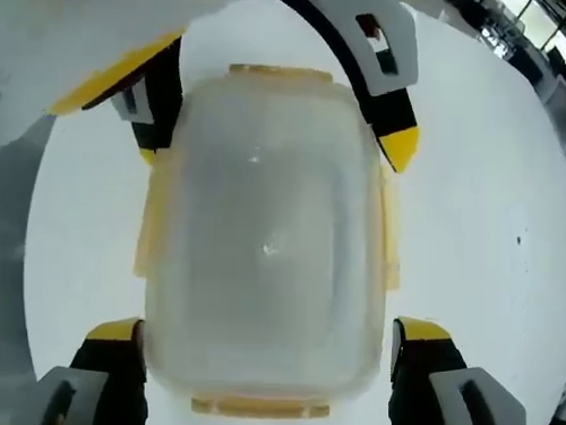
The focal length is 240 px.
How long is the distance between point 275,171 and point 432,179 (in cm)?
16.5

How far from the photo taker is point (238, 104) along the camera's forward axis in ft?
0.427

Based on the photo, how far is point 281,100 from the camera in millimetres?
135

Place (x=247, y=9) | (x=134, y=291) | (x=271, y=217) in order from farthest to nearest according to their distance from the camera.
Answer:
(x=247, y=9), (x=134, y=291), (x=271, y=217)

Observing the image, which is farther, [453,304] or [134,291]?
[453,304]

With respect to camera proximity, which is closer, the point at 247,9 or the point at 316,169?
the point at 316,169

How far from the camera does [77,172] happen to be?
16.5cm

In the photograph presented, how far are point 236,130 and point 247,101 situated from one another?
0.021 m

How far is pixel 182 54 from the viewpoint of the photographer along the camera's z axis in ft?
0.689

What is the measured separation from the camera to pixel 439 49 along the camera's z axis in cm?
28.2

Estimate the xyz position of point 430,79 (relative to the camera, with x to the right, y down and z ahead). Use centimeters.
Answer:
(20.6, -17.9, 24.5)

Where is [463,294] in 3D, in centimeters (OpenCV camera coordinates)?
(17.7, 7.9, 17.4)

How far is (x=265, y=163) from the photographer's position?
13.3 centimetres

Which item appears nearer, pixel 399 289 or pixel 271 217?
pixel 271 217

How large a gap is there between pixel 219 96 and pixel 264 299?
118 millimetres

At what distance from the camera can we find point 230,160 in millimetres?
129

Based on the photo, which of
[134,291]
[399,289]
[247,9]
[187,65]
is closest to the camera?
[134,291]

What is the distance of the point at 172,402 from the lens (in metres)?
0.126

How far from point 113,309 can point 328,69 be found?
0.304 metres

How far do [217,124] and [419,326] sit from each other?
0.148 m

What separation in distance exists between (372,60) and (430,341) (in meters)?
0.108

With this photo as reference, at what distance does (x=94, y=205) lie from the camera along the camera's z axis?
0.160 meters

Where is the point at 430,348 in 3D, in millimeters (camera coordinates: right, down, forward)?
(59, 53, 69)
